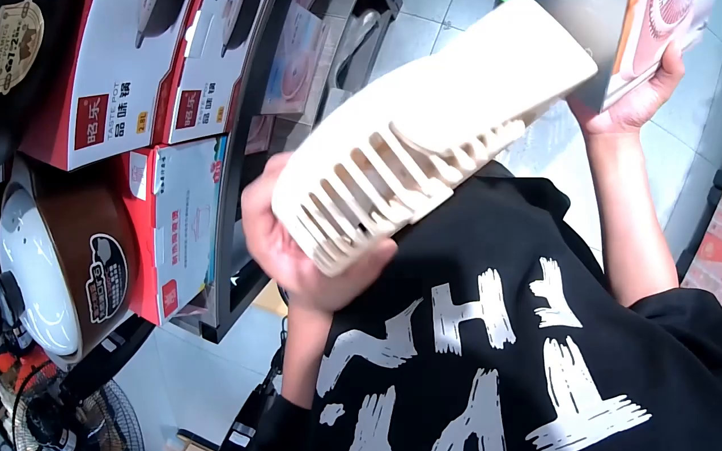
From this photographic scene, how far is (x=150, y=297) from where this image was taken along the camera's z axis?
0.382 meters

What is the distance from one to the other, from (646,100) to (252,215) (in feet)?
1.046

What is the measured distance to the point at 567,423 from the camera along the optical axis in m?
0.141

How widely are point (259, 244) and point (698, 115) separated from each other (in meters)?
1.838

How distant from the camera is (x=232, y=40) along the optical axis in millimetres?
360

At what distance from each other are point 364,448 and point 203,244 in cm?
38.3

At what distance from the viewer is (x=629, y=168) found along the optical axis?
24.8cm

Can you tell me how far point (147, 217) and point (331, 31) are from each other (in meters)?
0.576

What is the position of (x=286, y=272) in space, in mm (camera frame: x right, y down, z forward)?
(-51, 31, 233)

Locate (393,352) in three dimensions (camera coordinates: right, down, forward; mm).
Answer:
(22, 95, 249)

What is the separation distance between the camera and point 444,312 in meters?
0.262

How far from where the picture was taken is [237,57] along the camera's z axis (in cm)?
38.7

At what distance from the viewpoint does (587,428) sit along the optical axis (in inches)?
5.22

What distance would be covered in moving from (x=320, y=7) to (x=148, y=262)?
25.40 inches

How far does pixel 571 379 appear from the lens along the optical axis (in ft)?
0.536

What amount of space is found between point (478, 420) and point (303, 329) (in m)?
0.168

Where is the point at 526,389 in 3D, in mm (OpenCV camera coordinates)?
(96, 99, 175)

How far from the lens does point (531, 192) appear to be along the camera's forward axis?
0.449 m
